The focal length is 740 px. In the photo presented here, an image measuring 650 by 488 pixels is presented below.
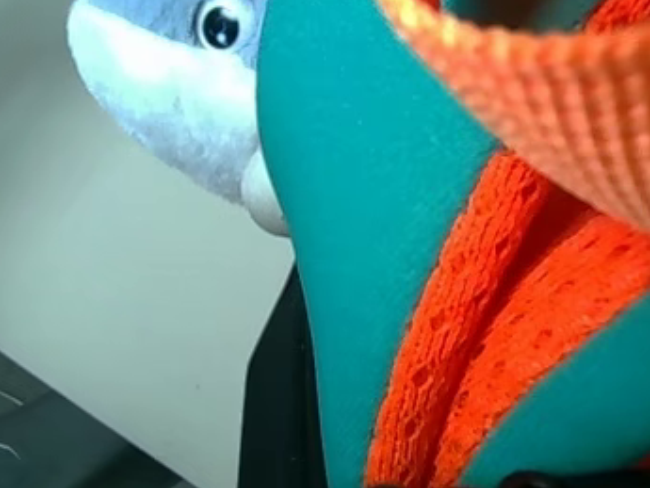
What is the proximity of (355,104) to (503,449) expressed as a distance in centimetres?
3.6

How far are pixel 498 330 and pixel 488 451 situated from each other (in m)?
0.011

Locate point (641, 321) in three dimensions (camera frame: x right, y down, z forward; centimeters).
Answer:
(2.8, 0.7, 6.3)

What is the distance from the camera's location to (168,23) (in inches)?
4.34

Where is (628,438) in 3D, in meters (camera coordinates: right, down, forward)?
(0.028, 0.018, 0.068)

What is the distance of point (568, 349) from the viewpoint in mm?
66

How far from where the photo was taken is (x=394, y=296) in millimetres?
74

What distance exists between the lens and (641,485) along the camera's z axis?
71 mm

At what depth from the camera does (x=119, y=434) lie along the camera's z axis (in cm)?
35.2

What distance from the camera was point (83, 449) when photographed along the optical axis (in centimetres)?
35.1

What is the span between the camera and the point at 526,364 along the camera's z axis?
0.068m

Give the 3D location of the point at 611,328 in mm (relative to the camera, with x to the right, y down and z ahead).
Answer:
(25, 7, 64)

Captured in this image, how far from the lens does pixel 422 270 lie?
0.234ft

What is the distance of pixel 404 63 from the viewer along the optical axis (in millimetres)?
69
